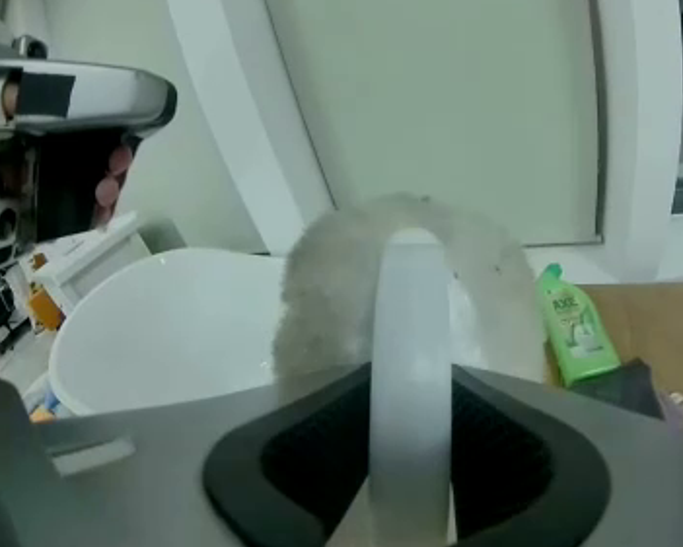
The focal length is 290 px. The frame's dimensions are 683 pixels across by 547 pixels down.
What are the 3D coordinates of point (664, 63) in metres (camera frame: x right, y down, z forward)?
(0.498, -0.329, 0.208)

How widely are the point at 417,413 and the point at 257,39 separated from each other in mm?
902

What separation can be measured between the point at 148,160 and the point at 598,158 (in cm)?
176.6

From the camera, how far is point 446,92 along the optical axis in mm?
579

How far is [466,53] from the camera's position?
502 mm

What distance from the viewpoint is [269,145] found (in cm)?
74.5

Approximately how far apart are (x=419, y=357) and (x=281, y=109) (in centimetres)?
84.3

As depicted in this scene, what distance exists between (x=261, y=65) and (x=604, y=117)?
870mm

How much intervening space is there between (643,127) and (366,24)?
2.133 feet

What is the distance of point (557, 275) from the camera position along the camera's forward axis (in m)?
0.424

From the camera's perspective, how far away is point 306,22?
2.028 feet

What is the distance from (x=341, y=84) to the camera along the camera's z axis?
2.258 ft

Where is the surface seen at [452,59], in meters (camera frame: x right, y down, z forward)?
(0.231, -0.487, 0.524)

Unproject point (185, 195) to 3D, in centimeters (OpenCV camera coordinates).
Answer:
(-72.7, -33.3, 130.7)

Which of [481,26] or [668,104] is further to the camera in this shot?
[481,26]

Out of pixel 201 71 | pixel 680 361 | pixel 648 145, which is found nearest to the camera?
pixel 680 361

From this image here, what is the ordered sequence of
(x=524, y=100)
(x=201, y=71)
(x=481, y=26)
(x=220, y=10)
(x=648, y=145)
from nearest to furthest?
1. (x=648, y=145)
2. (x=481, y=26)
3. (x=524, y=100)
4. (x=220, y=10)
5. (x=201, y=71)

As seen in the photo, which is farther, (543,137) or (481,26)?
(543,137)

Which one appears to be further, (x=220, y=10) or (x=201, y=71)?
(x=201, y=71)

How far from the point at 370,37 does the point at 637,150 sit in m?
0.647

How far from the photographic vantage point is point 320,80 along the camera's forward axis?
708mm

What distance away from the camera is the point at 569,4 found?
12.83 inches

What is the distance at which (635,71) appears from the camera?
0.828 ft
